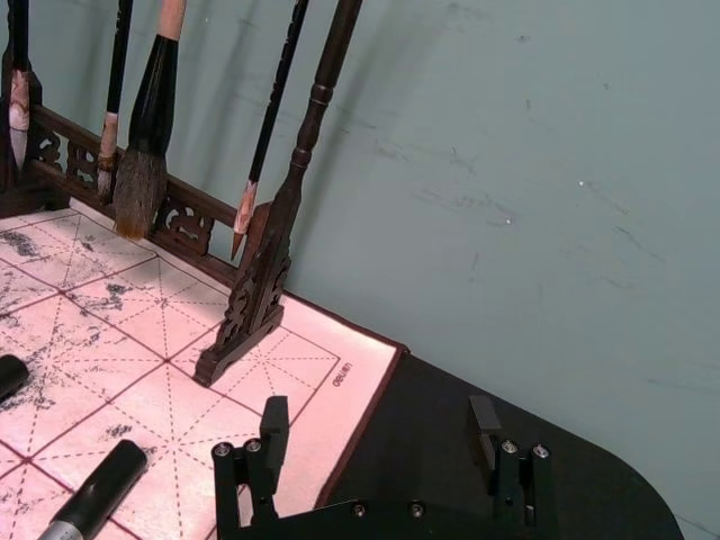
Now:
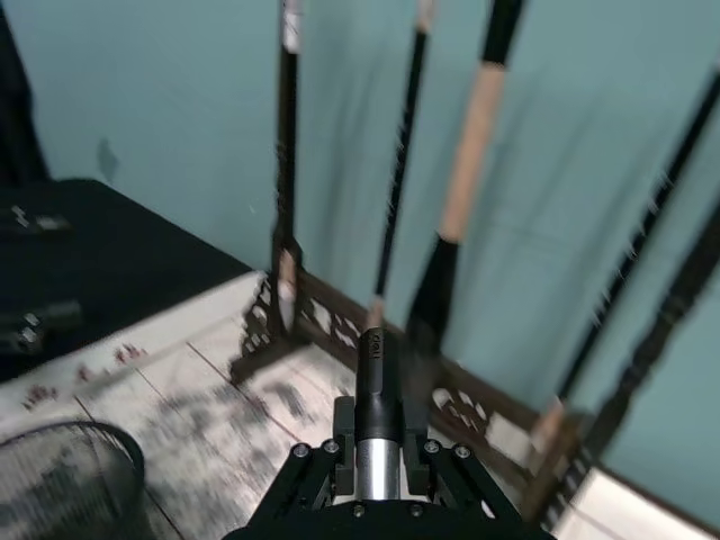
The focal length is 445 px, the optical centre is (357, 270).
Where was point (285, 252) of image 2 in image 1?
[17, 73]
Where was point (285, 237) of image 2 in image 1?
[16, 59]
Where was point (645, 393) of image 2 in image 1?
[346, 240]
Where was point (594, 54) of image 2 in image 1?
out of view
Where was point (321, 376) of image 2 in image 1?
[60, 231]
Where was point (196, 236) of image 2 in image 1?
out of view
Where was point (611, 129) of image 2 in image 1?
[323, 18]
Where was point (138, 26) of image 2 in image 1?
out of view
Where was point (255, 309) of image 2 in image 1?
out of view
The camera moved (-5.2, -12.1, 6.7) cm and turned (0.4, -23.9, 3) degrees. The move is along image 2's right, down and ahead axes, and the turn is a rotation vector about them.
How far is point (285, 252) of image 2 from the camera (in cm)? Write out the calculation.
Same point in image 1: (17, 73)
Lens distortion: small
With the camera's turn undone = (17, 73) rotated by (-0.4, 23.9, -3) degrees = (243, 123)
Shift in y = 123 - 252 = -129 px
Pixels from centre = 123 - 270 = -147 px
Depth = (focal length * move down - pixels from centre * move ahead) / shift = (445 * (-12.1) - (-147) * 6.7) / (-129) = (-5384.5 - (-984.9)) / (-129) = -4399.6 / (-129) = 34.1 cm
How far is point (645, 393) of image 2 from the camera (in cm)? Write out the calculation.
Same point in image 1: (346, 240)
Lens distortion: small
With the camera's turn undone = (346, 240) rotated by (-0.4, 23.9, -3) degrees = (539, 236)
Shift in y = 236 - 393 = -157 px
Pixels from centre = 236 - 270 = -34 px
Depth = (focal length * move down - pixels from centre * move ahead) / shift = (445 * (-12.1) - (-34) * 6.7) / (-157) = (-5384.5 - (-227.8)) / (-157) = -5156.7 / (-157) = 32.8 cm
